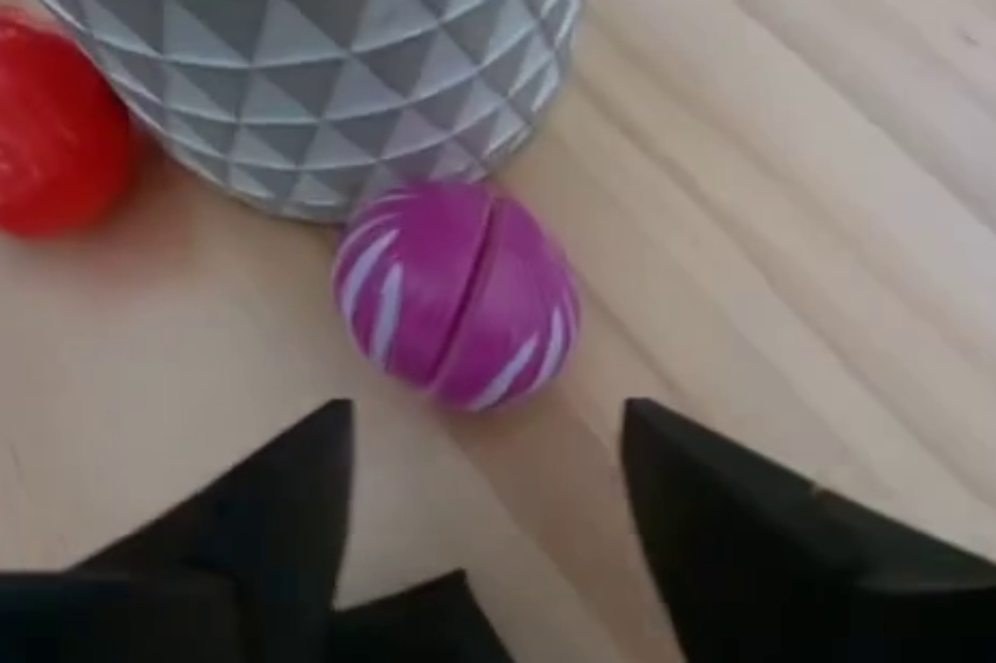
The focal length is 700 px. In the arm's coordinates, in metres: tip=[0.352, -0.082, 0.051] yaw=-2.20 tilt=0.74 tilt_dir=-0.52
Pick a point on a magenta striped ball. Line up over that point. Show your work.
Magenta striped ball: pixel (456, 297)
Spot straight below the gripper: (500, 483)
Offset right in the image: about -0.008 m
Offset up in the image: about 0.030 m
Image right, in the arm's axes = (cos(yaw), sin(yaw)) = (cos(-2.20), sin(-2.20)) = (-0.589, -0.808)
Image up, in the arm's axes = (-sin(yaw), cos(yaw)) = (0.808, -0.589)
Move = offset right * image right + offset up * image up = -0.008 * (-0.589, -0.808) + 0.030 * (0.808, -0.589) = (0.029, -0.011) m
New position = tip + move = (0.352, -0.082) + (0.029, -0.011) = (0.381, -0.093) m
Length of the move = sqrt(0.029^2 + (-0.011)^2) = 0.031 m
Lined up already (within 0.02 m)? 0.031 >= 0.02, so no
